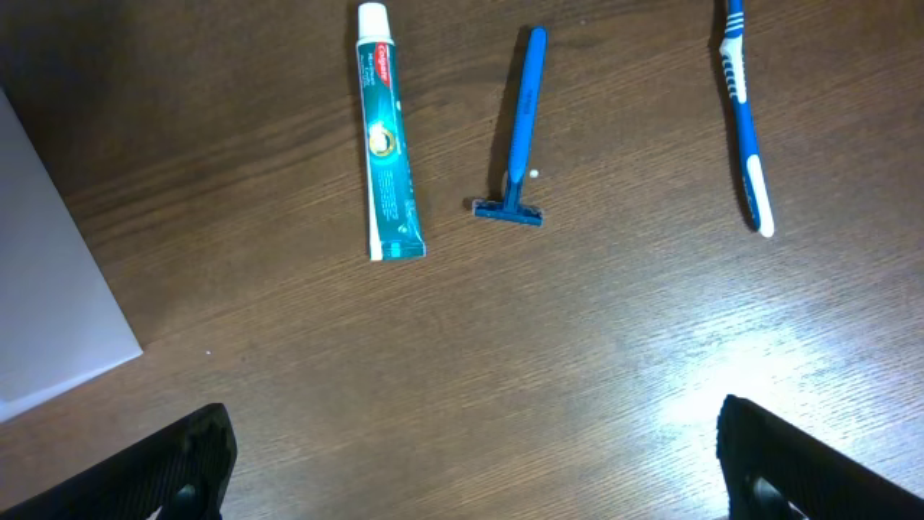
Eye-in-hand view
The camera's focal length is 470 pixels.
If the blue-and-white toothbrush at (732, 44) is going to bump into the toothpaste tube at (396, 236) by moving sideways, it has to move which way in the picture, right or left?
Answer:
Left
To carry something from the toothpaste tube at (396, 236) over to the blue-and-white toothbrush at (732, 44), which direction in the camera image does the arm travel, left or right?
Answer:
Right
